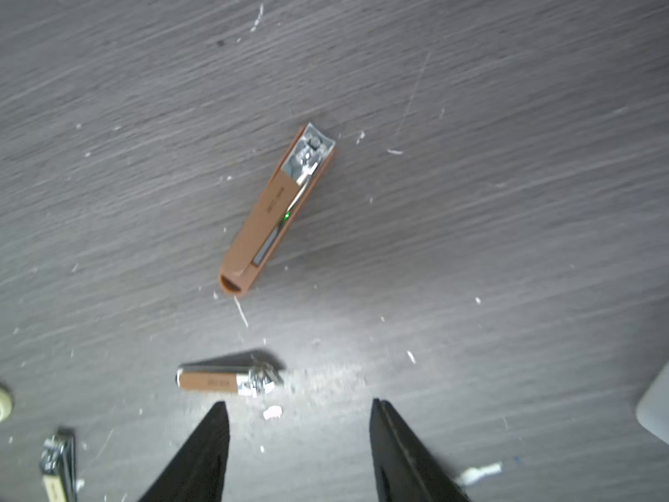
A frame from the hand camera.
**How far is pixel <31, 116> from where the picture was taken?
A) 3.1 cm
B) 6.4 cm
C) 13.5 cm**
C)

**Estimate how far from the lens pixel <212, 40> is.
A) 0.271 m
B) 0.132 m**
B)

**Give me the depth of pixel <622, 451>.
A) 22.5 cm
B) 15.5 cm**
B)

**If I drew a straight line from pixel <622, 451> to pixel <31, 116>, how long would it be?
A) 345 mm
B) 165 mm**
A)

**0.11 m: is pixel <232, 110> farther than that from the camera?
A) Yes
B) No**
A)

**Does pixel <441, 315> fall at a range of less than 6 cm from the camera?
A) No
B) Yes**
A)

